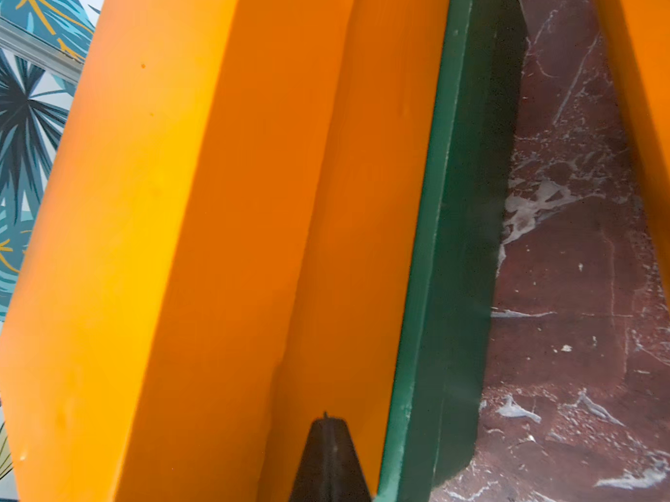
1. So which is further, the point at (77,409) or the point at (591,122)?
the point at (591,122)
2. Which is closer to the camera if you compare the point at (268,137) and the point at (635,355)?
the point at (268,137)
3. how much farther is the point at (542,228) compared to the point at (144,121)
13.9 centimetres
